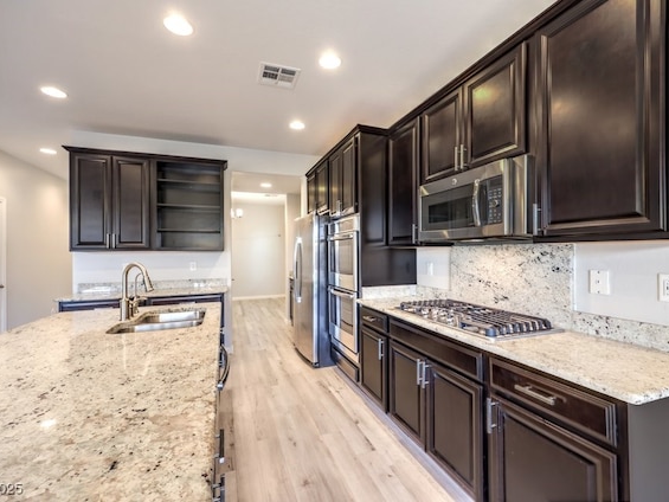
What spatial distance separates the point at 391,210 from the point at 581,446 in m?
2.10

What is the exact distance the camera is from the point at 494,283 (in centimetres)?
226

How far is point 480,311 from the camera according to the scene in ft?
6.94

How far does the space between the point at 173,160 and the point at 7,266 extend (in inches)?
121

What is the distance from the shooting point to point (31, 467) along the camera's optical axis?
2.08 ft

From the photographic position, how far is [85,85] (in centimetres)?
270

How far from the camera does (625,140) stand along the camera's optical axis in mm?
1226

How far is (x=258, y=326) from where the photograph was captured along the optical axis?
5.83 metres

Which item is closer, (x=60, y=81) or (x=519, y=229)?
(x=519, y=229)

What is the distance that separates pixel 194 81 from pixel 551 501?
3.36 metres

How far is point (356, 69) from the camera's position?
8.05 feet

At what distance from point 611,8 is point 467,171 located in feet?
2.94

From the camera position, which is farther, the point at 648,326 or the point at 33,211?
the point at 33,211

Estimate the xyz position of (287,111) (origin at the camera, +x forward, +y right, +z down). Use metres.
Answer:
(3.22, -0.47, -1.39)

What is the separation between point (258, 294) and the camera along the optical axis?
9.15m

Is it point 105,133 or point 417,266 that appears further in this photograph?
point 105,133

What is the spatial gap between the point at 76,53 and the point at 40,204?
4327mm

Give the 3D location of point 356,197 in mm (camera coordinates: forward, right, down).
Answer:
(2984, 209, -499)

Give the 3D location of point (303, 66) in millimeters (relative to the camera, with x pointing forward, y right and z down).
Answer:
(2417, -230, -1379)

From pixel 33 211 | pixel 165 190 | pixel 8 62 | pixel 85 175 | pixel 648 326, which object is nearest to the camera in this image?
pixel 648 326

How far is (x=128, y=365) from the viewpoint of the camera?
1.22m

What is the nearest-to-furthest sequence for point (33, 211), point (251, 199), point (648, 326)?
point (648, 326) < point (33, 211) < point (251, 199)

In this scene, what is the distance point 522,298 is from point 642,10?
57.3 inches
